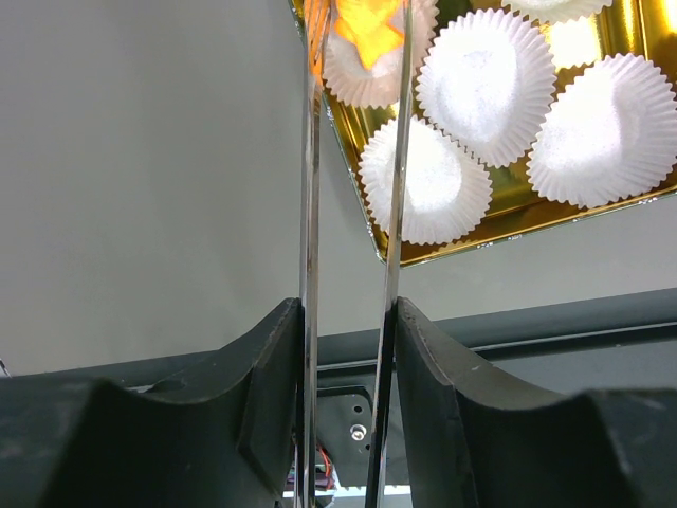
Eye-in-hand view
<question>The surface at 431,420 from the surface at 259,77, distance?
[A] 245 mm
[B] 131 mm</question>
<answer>A</answer>
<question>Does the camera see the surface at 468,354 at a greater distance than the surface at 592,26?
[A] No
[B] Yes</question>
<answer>A</answer>
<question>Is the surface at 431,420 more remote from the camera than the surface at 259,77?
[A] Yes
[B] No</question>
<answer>B</answer>
